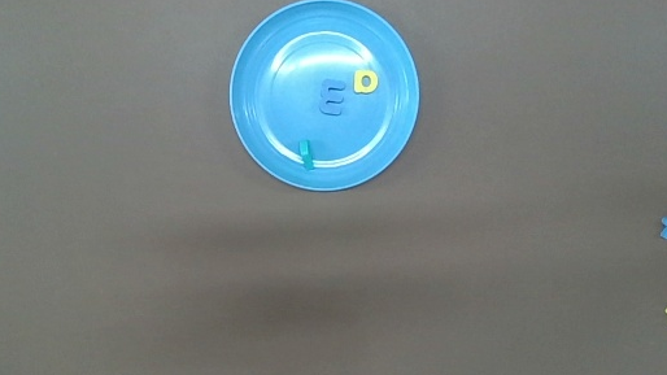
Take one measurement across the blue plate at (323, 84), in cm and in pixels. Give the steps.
Actual span ≈ 19.7 cm
Edge pixels: (230, 94), (418, 94)
Span in pixels = 418 - 230 = 188 px
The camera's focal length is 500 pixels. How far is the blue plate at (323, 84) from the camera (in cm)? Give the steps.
Depth = focal length * actual span / span in pixels = 500 * 19.7 / 188 = 52.4 cm
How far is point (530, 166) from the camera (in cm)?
56.2
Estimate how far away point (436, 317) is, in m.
0.597
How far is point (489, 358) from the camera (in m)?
0.607
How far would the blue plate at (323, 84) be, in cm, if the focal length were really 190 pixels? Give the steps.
Depth = focal length * actual span / span in pixels = 190 * 19.7 / 188 = 19.9 cm
